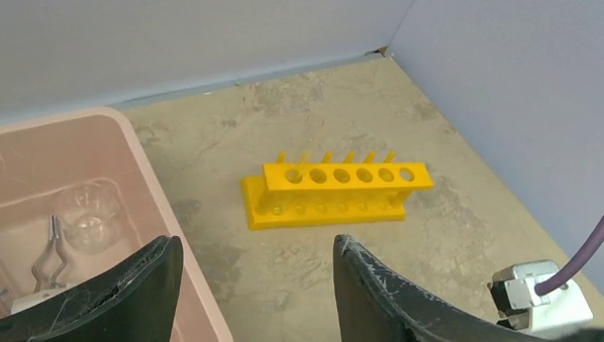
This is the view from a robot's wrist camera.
the surface at (546, 186) or the surface at (387, 66) nearer to camera
surface at (546, 186)
the camera and the surface at (328, 229) less than 50 inches apart? True or false?
true
Does the gap between the lens and the surface at (489, 16) exceed 58 inches? True or false?
false
Which one is less deep in the scene, the surface at (219, 205) or the surface at (149, 286)?
surface at (149, 286)
